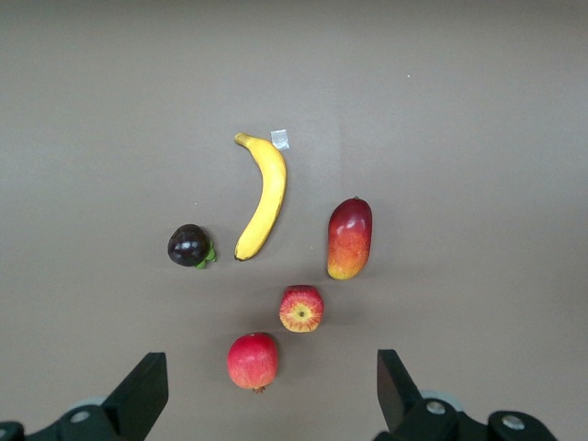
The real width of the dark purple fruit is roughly 62 mm.
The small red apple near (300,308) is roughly 60 mm across.
